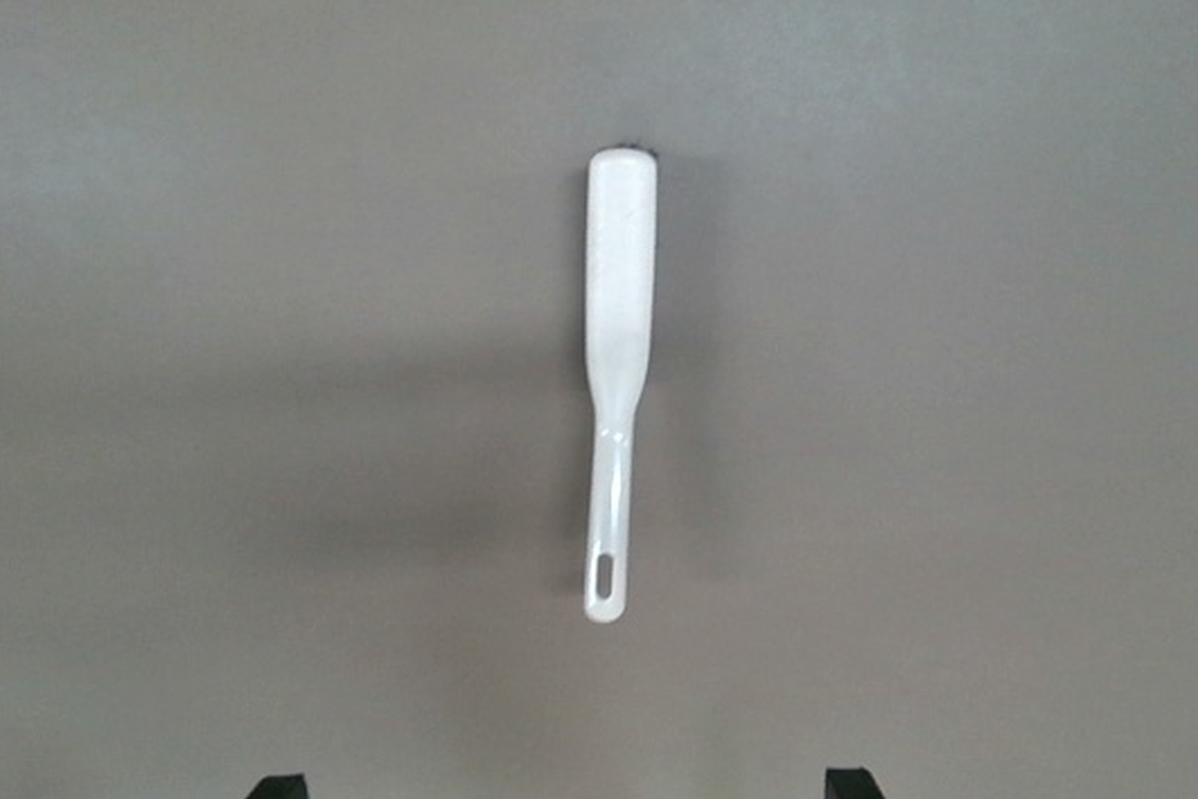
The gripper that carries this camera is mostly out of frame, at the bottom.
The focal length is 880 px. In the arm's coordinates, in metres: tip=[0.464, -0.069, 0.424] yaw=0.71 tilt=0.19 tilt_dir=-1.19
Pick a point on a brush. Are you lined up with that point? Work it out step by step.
Brush: at (614, 384)
Going straight down, the gripper lands at: (641, 376)
Offset right in the image ≈ -0.017 m
Offset up in the image ≈ -0.004 m
Image right, in the arm's axes = (cos(yaw), sin(yaw)) = (cos(0.71), sin(0.71)) = (0.758, 0.652)
Image up, in the arm's axes = (-sin(yaw), cos(yaw)) = (-0.652, 0.758)
Move = offset right × image right + offset up × image up = -0.017 × (0.758, 0.652) + (-0.004) × (-0.652, 0.758) = (-0.010, -0.014) m
Target = tip + move = (0.464, -0.069) + (-0.010, -0.014) = (0.454, -0.083) m
Length of the move = √((-0.010)² + (-0.014)²) = 0.017 m
Lined up (within 0.02 m)? 0.017 < 0.02, so yes
